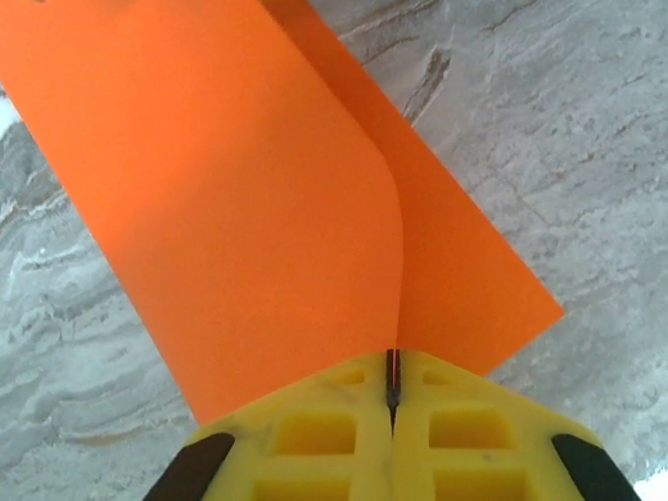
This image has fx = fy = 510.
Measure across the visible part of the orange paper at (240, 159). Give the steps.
Real size ~ 9.2 cm
Edge pixels: (111, 266), (356, 64)
Size in pixels = sqrt((356 - 111)**2 + (266 - 64)**2) = 318 px
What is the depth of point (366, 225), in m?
0.127
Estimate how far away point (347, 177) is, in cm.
12.8
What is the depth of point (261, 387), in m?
0.127
